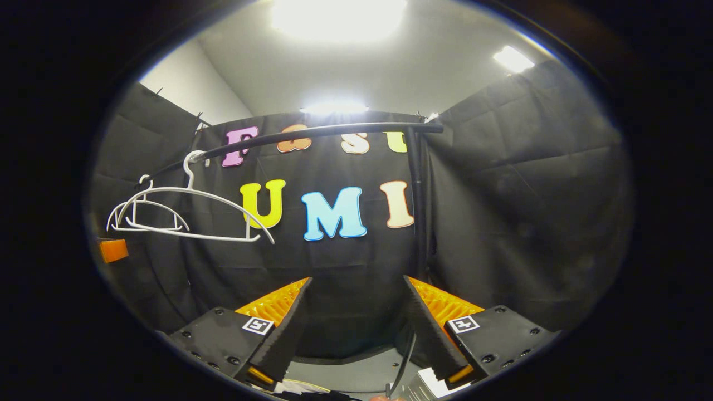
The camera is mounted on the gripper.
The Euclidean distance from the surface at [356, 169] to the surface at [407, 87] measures 214 cm.
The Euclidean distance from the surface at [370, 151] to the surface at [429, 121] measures 59 cm.
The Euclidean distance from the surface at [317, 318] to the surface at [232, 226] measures 74 cm.
